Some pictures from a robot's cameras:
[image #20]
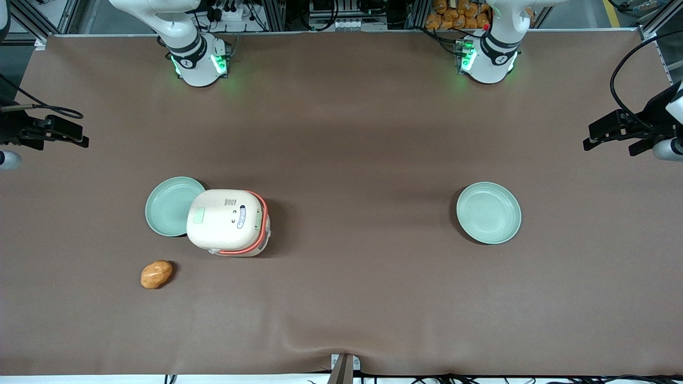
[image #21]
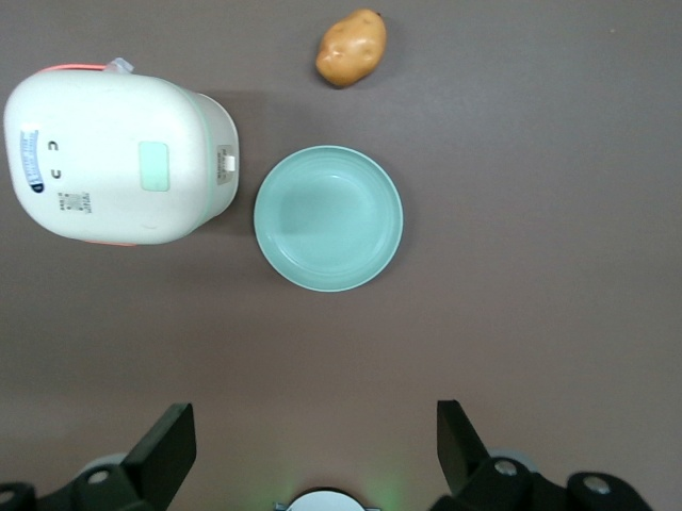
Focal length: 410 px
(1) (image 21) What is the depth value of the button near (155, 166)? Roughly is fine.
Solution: Looks like 374 mm.
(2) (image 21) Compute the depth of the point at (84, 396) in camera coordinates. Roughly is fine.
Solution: Roughly 661 mm from the viewpoint.
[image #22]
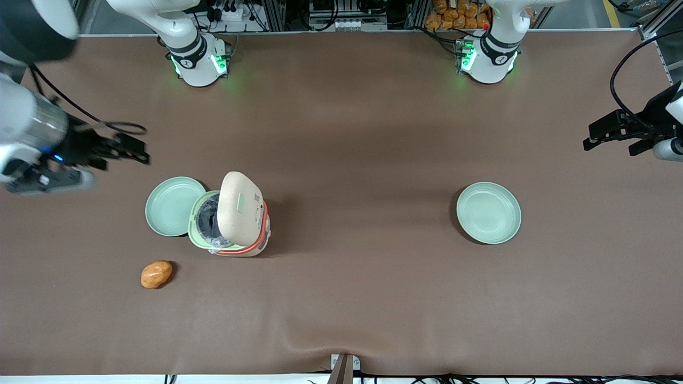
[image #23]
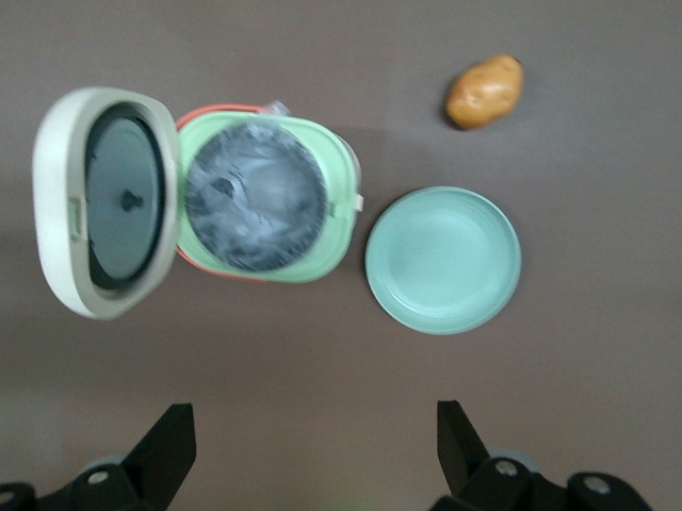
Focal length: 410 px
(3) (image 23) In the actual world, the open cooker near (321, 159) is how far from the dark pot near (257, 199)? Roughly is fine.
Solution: roughly 70 mm
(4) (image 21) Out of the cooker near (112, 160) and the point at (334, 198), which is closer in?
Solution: the cooker near (112, 160)
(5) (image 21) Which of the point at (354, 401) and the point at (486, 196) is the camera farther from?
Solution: The point at (354, 401) is further away.
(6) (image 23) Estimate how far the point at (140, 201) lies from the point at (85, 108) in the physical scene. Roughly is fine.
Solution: The distance is about 101 mm.
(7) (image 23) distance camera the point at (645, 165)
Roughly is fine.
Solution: It's about 509 mm away.
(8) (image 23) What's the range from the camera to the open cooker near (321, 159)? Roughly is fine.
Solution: 373 mm, roughly.
